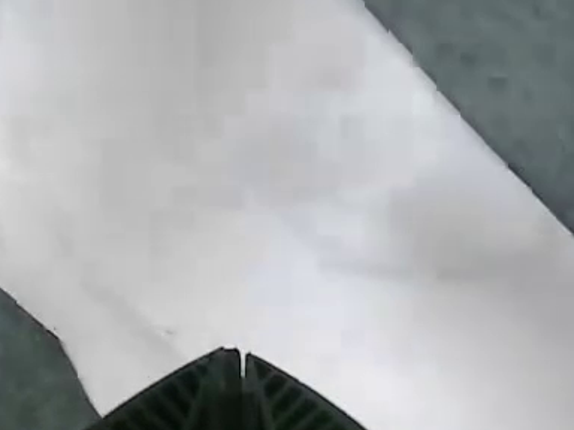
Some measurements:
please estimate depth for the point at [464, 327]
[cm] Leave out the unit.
21.4

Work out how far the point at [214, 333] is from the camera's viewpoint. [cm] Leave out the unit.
21.1

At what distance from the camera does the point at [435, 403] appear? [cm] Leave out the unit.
21.6

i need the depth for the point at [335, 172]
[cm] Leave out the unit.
20.6

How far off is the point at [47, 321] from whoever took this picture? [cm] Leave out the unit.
20.8

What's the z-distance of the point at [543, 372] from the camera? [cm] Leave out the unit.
21.7

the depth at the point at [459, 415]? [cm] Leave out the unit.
21.7

